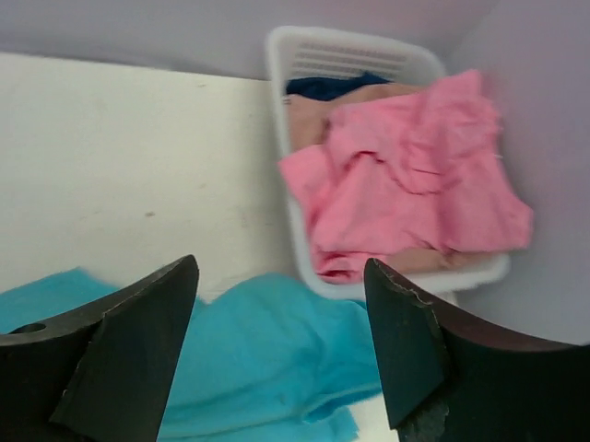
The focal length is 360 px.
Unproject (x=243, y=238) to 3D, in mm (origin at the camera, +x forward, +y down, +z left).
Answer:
(449, 15, 64)

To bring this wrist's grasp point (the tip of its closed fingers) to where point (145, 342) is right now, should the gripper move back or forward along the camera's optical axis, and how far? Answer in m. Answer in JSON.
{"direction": "back", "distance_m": 0.049}

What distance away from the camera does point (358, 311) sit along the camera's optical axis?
42.1 cm

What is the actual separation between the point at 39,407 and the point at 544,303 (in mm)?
494

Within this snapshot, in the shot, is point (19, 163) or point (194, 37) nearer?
point (19, 163)

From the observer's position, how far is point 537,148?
0.423 meters

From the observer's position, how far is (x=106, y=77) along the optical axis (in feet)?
1.544

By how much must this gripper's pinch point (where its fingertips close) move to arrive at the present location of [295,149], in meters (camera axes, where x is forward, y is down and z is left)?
(0.238, -0.099, -0.006)

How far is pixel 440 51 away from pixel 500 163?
0.684 feet

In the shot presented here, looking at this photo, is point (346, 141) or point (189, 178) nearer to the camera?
point (346, 141)

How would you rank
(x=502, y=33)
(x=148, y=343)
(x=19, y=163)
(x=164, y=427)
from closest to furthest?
(x=148, y=343) → (x=164, y=427) → (x=19, y=163) → (x=502, y=33)

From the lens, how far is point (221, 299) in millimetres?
408

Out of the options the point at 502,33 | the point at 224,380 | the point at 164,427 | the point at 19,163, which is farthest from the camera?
the point at 502,33

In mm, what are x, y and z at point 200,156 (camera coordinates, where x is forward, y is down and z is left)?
(471, -92, 124)

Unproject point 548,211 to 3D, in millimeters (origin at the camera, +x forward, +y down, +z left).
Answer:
(413, -18, -292)

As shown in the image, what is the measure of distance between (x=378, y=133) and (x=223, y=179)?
215 mm

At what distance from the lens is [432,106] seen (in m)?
0.489

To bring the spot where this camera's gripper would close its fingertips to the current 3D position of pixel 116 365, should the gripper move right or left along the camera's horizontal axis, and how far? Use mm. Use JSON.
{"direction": "left", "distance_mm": 36}

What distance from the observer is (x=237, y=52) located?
49.7 centimetres

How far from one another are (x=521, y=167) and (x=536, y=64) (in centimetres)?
12.0

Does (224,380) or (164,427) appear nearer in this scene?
(164,427)

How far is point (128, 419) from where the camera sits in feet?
0.298

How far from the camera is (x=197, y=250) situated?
428mm

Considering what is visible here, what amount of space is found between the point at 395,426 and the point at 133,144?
446mm

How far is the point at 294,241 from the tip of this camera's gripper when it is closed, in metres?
0.206

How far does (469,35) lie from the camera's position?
51.4 cm

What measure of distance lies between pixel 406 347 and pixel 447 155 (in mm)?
415
